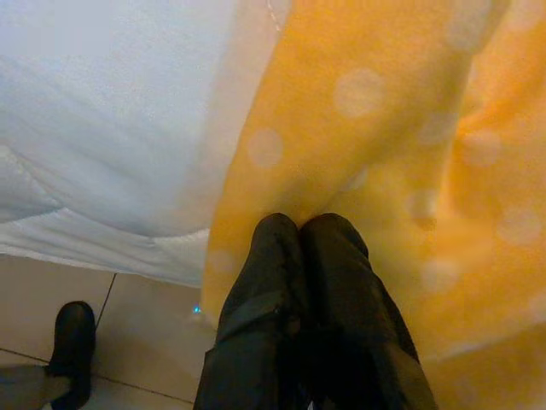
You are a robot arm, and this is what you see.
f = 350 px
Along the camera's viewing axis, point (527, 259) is 9.7 centimetres out.
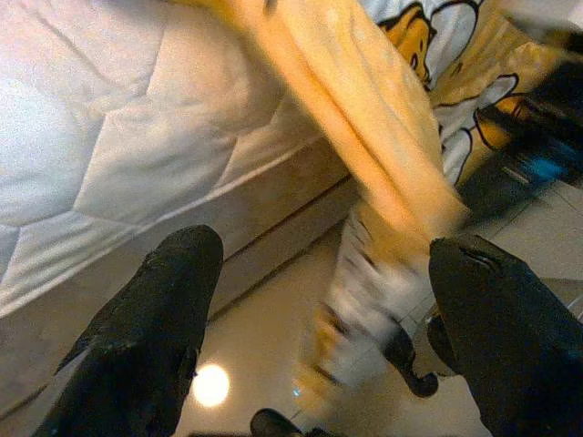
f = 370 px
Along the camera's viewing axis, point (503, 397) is 7.1 centimetres out.
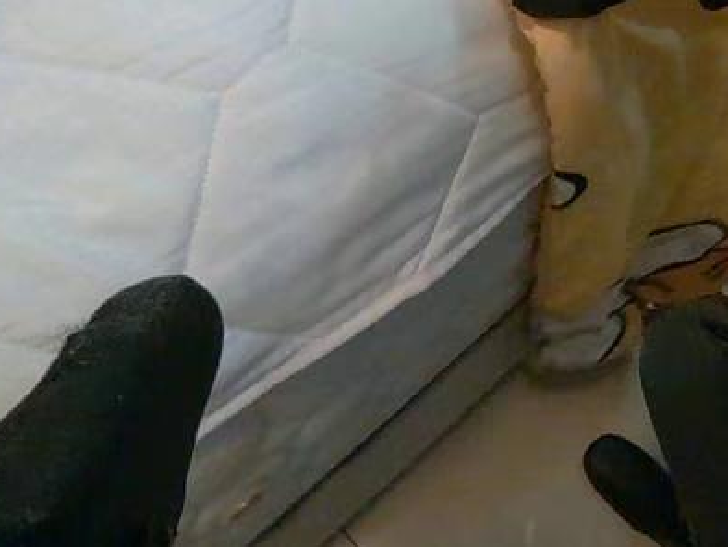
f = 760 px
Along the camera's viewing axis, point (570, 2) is 29.3 centimetres out.
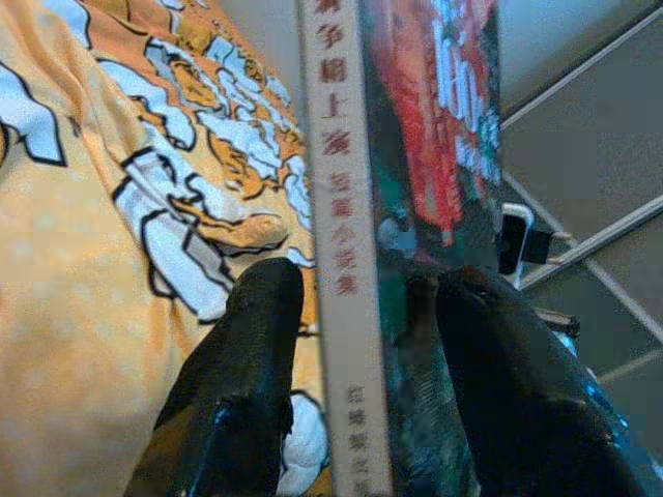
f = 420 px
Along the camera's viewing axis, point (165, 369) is 31.1 centimetres out.
